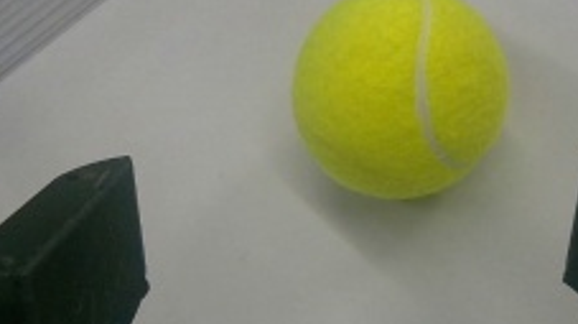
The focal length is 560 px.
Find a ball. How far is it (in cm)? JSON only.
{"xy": [401, 90], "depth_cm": 14.8}
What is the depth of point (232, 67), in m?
0.249
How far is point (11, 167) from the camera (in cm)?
25.5
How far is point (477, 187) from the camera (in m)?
0.192
